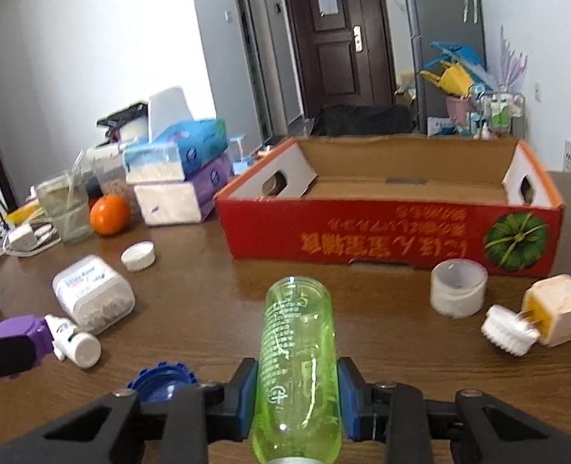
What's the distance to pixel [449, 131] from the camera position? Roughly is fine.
approximately 8 feet

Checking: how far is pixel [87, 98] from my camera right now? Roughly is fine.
approximately 10 feet

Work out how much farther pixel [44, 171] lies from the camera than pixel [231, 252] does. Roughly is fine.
approximately 10 feet

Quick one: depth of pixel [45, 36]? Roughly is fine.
approximately 9 feet

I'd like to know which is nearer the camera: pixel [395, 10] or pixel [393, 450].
pixel [393, 450]

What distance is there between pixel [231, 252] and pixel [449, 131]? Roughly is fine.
approximately 8 feet

